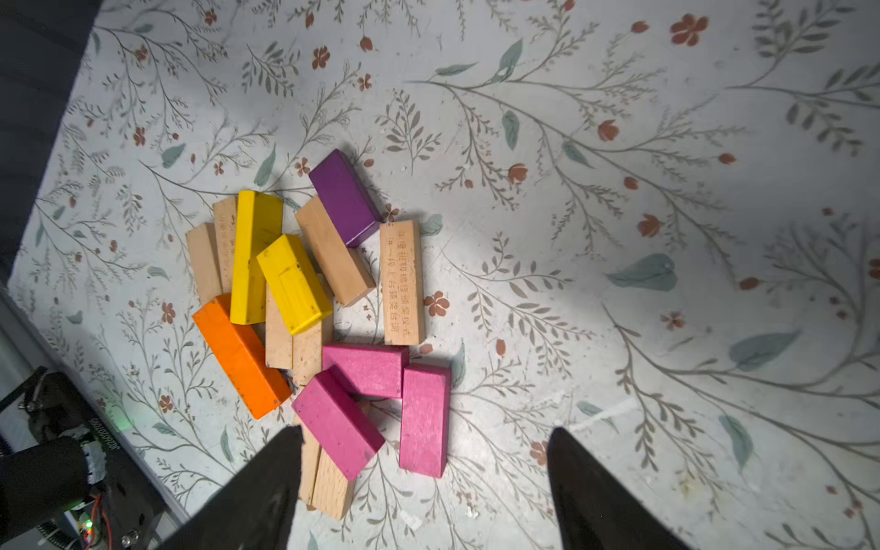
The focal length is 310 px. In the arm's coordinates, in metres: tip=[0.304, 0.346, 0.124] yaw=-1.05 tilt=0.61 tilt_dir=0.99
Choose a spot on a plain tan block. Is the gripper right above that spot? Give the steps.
Plain tan block: pixel (343, 268)
Going straight down, the gripper lands at: (478, 368)
Gap right in the image ≈ -0.092 m
Gap up in the image ≈ 0.059 m
Image right, in the arm's axes = (cos(yaw), sin(yaw)) = (cos(-1.05), sin(-1.05)) = (0.498, -0.867)
Image up, in the arm's axes = (-sin(yaw), cos(yaw)) = (0.867, 0.498)
Move = gap right × image right + gap up × image up = -0.092 × (0.498, -0.867) + 0.059 × (0.867, 0.498) = (0.005, 0.109) m
Target = tip + move = (0.304, 0.346) + (0.005, 0.109) = (0.309, 0.455) m
Length of the move = √(0.005² + 0.109²) = 0.109 m
Lined up (within 0.02 m)? 0.109 ≥ 0.02, so no
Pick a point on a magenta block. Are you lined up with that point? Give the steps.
Magenta block: pixel (349, 438)
Going straight down, the gripper lands at: (478, 368)
Gap right in the image ≈ -0.077 m
Gap up in the image ≈ -0.041 m
Image right, in the arm's axes = (cos(yaw), sin(yaw)) = (cos(-1.05), sin(-1.05)) = (0.498, -0.867)
Image up, in the arm's axes = (-sin(yaw), cos(yaw)) = (0.867, 0.498)
Move = gap right × image right + gap up × image up = -0.077 × (0.498, -0.867) + (-0.041) × (0.867, 0.498) = (-0.074, 0.046) m
Target = tip + move = (0.304, 0.346) + (-0.074, 0.046) = (0.230, 0.392) m
Length of the move = √((-0.074)² + 0.046²) = 0.087 m
Lined up (within 0.02 m)? 0.087 ≥ 0.02, so no
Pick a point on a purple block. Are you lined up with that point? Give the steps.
Purple block: pixel (349, 207)
Going straight down, the gripper lands at: (478, 368)
Gap right in the image ≈ -0.086 m
Gap up in the image ≈ 0.099 m
Image right, in the arm's axes = (cos(yaw), sin(yaw)) = (cos(-1.05), sin(-1.05)) = (0.498, -0.867)
Image up, in the arm's axes = (-sin(yaw), cos(yaw)) = (0.867, 0.498)
Move = gap right × image right + gap up × image up = -0.086 × (0.498, -0.867) + 0.099 × (0.867, 0.498) = (0.043, 0.124) m
Target = tip + move = (0.304, 0.346) + (0.043, 0.124) = (0.347, 0.470) m
Length of the move = √(0.043² + 0.124²) = 0.131 m
Lined up (within 0.02 m)? 0.131 ≥ 0.02, so no
